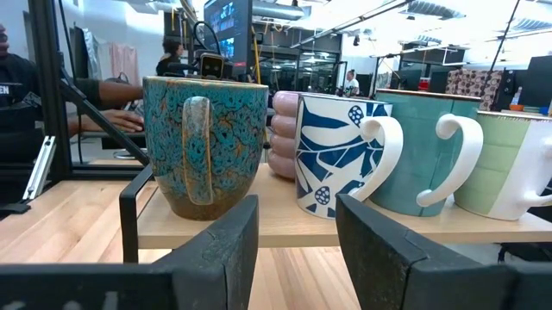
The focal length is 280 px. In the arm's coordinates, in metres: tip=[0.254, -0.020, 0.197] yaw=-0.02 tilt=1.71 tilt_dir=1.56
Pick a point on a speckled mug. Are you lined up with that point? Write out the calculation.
Speckled mug: pixel (205, 146)
Spot straight below the gripper: below the picture
Error right in the picture ≈ -0.057 m
Error up in the picture ≈ 0.082 m
Picture right, in the arm's axes = (cos(yaw), sin(yaw)) = (cos(-0.02), sin(-0.02)) = (1.000, -0.020)
Picture up, in the arm's axes = (-sin(yaw), cos(yaw)) = (0.020, 1.000)
Move = error right × picture right + error up × picture up = -0.057 × (1.000, -0.020) + 0.082 × (0.020, 1.000) = (-0.055, 0.083) m
New position = tip + move = (0.254, -0.020) + (-0.055, 0.083) = (0.199, 0.063) m
Length of the move = √((-0.055)² + 0.083²) = 0.100 m
Lined up (within 0.02 m)? 0.100 ≥ 0.02, so no
